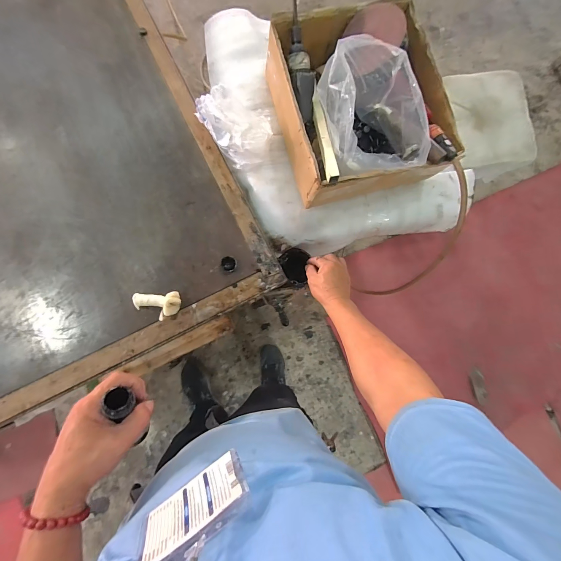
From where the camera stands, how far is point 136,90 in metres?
0.589

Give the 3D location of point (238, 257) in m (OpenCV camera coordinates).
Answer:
(-0.083, -0.046, 0.589)

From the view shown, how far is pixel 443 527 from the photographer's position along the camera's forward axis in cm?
18.2

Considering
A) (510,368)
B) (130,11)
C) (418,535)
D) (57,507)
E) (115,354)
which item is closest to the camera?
(418,535)

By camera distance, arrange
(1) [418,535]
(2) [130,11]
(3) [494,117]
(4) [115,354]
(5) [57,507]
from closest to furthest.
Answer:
(1) [418,535]
(5) [57,507]
(4) [115,354]
(2) [130,11]
(3) [494,117]

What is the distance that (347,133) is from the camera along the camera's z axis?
1.561 ft

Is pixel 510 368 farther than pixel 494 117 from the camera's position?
Yes

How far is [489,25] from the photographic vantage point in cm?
154.9

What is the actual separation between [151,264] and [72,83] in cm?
40.6

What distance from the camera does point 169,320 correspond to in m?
0.561

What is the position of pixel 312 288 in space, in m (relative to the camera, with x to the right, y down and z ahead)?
(0.063, 0.016, 0.574)

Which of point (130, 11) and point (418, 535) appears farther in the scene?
point (130, 11)

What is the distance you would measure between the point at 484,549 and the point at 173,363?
0.809m

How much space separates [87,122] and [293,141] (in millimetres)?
417

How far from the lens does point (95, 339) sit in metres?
0.543

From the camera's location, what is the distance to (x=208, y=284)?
0.575 metres

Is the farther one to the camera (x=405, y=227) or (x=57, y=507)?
(x=405, y=227)

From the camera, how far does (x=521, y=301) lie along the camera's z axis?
4.445 ft

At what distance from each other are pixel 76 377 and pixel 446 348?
1.424 m

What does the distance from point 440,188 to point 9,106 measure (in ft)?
2.877

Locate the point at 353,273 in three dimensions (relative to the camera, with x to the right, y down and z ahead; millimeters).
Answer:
(335, -30, 1353)

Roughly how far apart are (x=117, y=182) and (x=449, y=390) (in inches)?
60.95

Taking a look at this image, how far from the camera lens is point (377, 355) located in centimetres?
41.7
